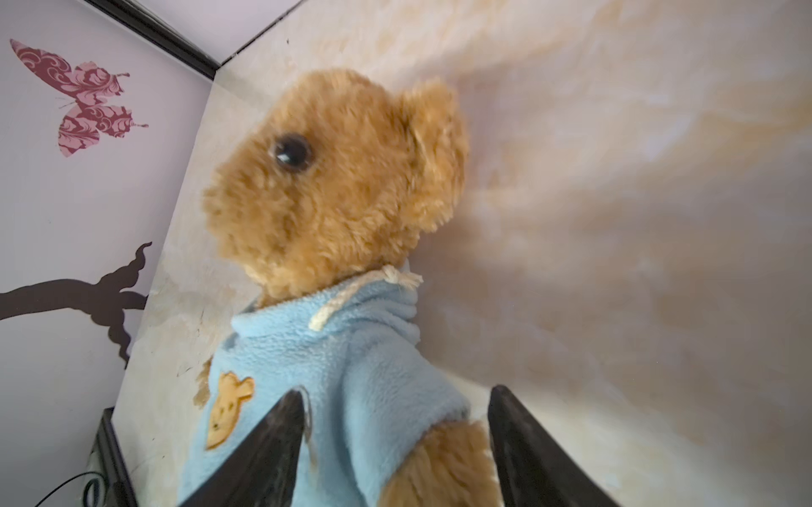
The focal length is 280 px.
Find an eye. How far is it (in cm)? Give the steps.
Position in the image: (292, 150)
Edge pixels: (275, 144), (310, 160)
Apparent span = √((310 - 275)² + (160 - 144)²) = 38 px
Real span ≈ 1.7 cm
Distance from the camera = focal length · real span / apparent span = 280 · 1.7 / 38 = 12.5 cm
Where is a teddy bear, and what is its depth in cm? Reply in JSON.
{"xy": [325, 197], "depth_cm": 13.4}
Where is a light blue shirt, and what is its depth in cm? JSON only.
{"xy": [353, 372], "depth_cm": 11.3}
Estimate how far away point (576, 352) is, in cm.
13.4
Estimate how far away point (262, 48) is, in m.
0.491
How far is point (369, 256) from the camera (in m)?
0.137
